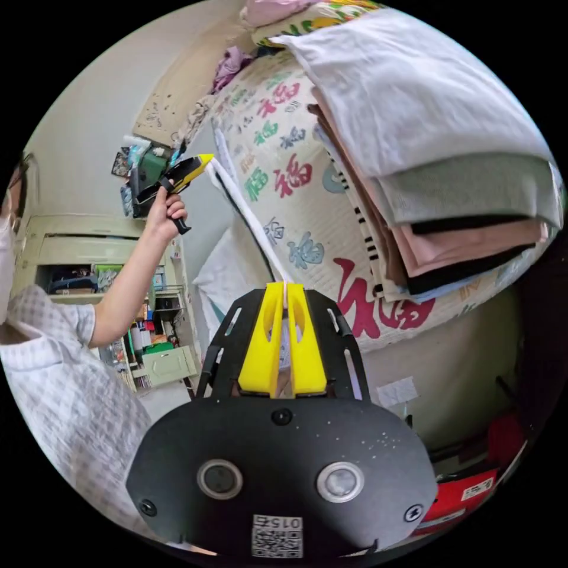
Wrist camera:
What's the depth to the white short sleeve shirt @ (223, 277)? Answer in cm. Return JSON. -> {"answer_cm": 58.0}
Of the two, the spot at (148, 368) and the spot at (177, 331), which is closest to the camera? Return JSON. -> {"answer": "spot at (148, 368)"}
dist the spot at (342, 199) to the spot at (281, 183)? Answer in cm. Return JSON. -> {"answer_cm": 20.0}
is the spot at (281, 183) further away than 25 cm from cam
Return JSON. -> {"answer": true}
